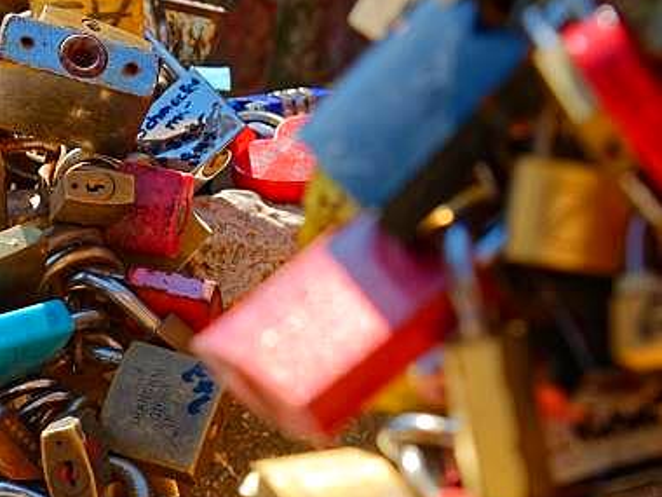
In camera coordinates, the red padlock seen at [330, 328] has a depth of 481 mm.
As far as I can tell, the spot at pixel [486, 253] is 471 mm from the camera.
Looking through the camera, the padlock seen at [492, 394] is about 473 mm away.
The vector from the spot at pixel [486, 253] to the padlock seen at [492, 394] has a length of 27 mm.
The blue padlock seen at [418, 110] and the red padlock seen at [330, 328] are 45 mm apart.
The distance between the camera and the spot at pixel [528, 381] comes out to 474 mm.
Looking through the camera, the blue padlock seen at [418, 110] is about 474 mm away.
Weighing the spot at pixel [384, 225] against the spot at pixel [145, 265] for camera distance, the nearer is the spot at pixel [384, 225].
